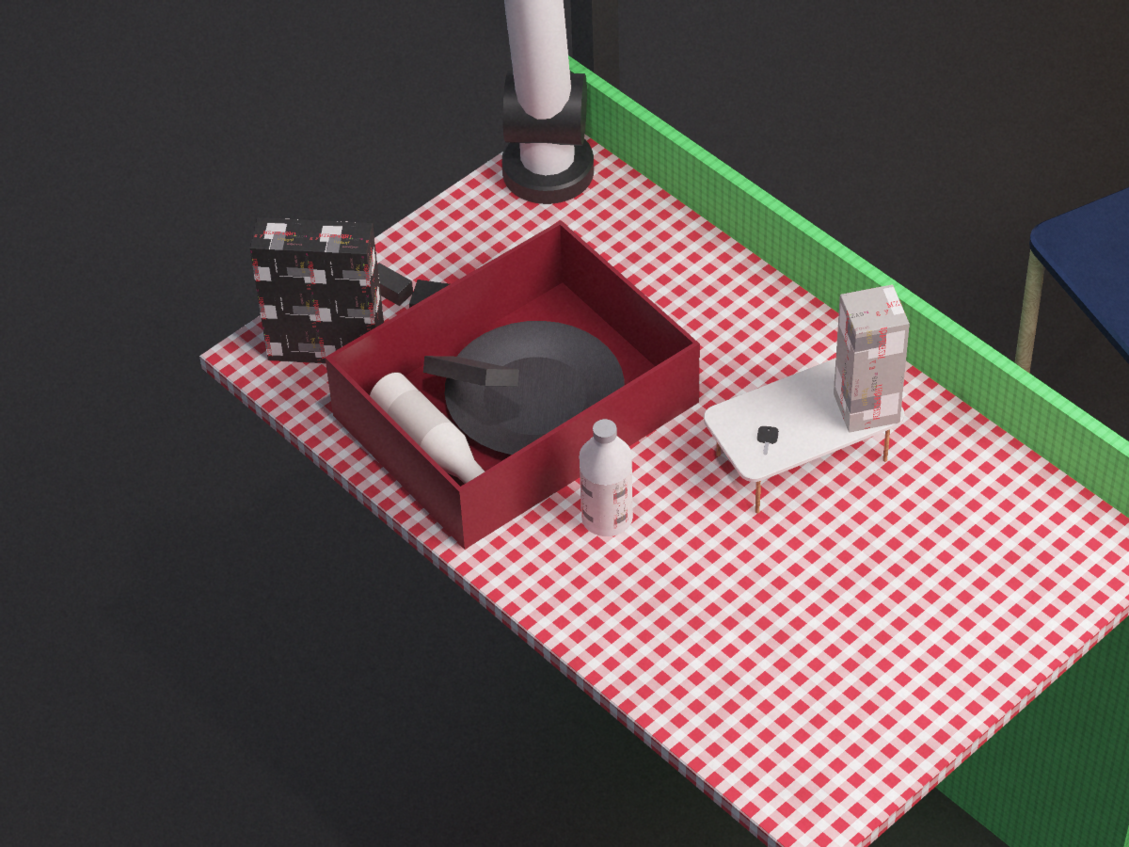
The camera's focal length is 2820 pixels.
**Question:** Between the bottle at <606, 482> and the box at <471, 371>, what's the distance, in cm? Digits only.
**Answer:** 26

**Question:** In this picture, how far from the camera is the surface at <520, 307>, in cm? Digits only.
**Answer:** 396

**Question:** Depth reading at the box at <471, 371>, in cm? Digits only.
**Answer:** 375

**Question:** Checking: how far is the block at <394, 285> from my camera right now, in cm? Digits only.
**Answer:** 397

**Question:** What depth does the camera see the bottle at <606, 482> at, in cm? Digits only.
**Answer:** 361

**Question:** What's the depth to the surface at <1089, 608>, in cm? Digits only.
**Answer:** 360

**Question:** i need the depth for the surface at <375, 231>
Use cm. Digits only.
**Answer:** 535

**Question:** Distance from the surface at <371, 369> to the block at <394, 285>, in cm? Digits only.
**Answer:** 19

